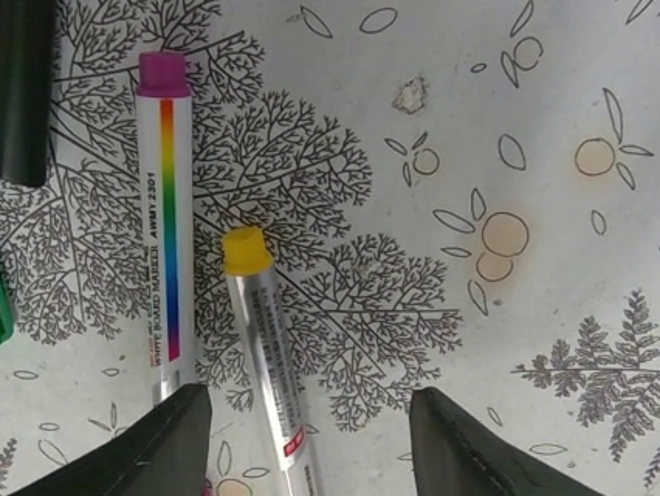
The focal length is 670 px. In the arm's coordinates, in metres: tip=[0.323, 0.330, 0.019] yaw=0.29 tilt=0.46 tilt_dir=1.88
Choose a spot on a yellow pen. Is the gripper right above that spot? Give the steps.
Yellow pen: pixel (250, 264)
Spot straight below the gripper: (310, 369)
Error right in the picture ≈ -0.012 m
Error up in the picture ≈ 0.031 m
Picture right, in the arm's axes = (cos(yaw), sin(yaw)) = (cos(0.29), sin(0.29)) = (0.958, 0.286)
Picture up, in the arm's axes = (-sin(yaw), cos(yaw)) = (-0.286, 0.958)
Move = error right · picture right + error up · picture up = -0.012 · (0.958, 0.286) + 0.031 · (-0.286, 0.958) = (-0.020, 0.026) m
New position = tip + move = (0.323, 0.330) + (-0.020, 0.026) = (0.303, 0.356) m
Length of the move = √((-0.020)² + 0.026²) = 0.033 m
Lined up (within 0.02 m)? 0.033 ≥ 0.02, so no
